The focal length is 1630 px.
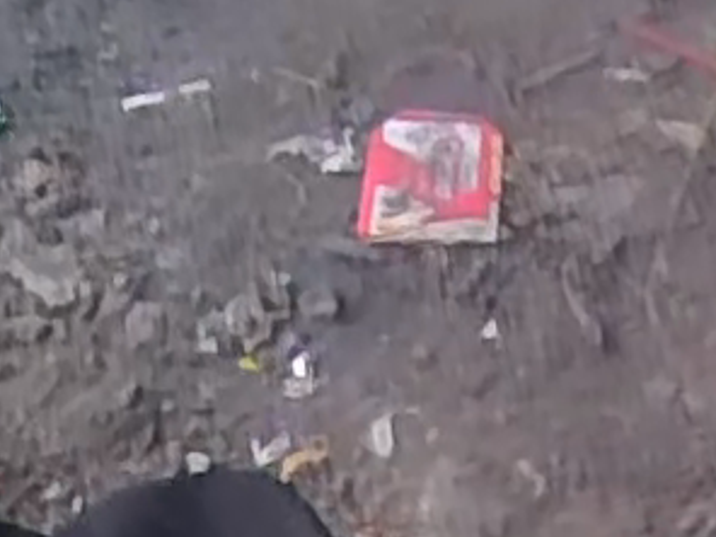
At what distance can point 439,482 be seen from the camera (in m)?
0.770

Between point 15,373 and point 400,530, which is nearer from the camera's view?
point 400,530

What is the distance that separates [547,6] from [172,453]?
39.4 centimetres

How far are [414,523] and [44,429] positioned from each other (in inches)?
7.45

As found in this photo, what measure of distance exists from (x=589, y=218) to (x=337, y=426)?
0.191 meters

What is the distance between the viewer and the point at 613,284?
33.99 inches

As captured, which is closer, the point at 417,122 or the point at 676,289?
the point at 676,289

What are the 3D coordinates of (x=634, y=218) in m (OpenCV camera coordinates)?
(0.152, -0.027, 0.889)

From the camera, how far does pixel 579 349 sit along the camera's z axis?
83.3 centimetres

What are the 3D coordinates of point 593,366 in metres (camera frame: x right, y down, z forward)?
(0.120, 0.050, 0.829)

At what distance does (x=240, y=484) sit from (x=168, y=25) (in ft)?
1.879

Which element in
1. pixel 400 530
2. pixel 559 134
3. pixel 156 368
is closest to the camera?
pixel 400 530

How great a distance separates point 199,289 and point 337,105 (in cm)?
15.3

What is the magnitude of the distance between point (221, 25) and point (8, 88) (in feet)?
0.451

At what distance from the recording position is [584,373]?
2.709ft

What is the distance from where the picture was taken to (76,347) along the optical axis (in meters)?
0.848

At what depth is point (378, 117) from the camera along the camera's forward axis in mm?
954

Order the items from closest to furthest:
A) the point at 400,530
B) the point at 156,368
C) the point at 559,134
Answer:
the point at 400,530, the point at 156,368, the point at 559,134

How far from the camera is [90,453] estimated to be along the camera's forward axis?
79.7 centimetres

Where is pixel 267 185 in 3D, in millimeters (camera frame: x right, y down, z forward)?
(-51, -47, 912)

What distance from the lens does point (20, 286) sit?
87.1 cm

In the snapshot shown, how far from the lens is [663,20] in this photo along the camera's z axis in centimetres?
99.6
